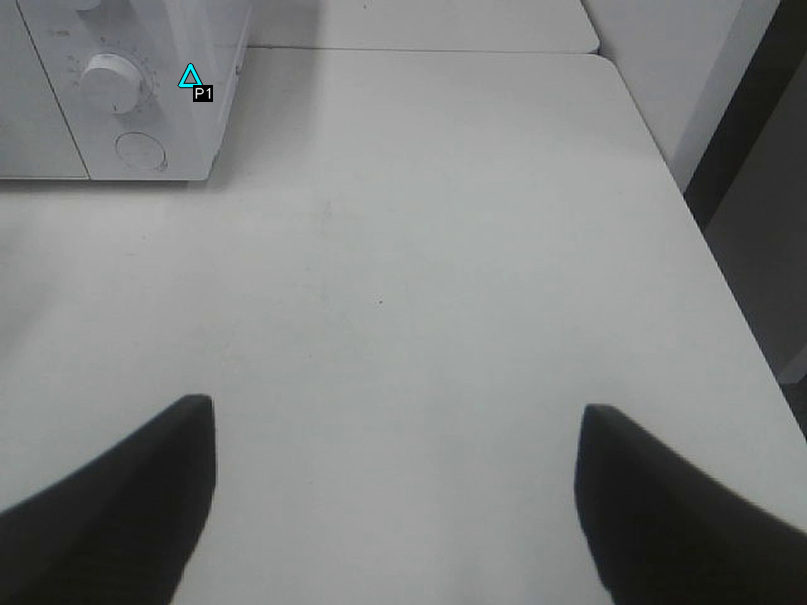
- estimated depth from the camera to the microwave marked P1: 17.6 inches
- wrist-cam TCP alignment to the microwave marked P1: left: 5.6 inches, then up: 1.9 inches
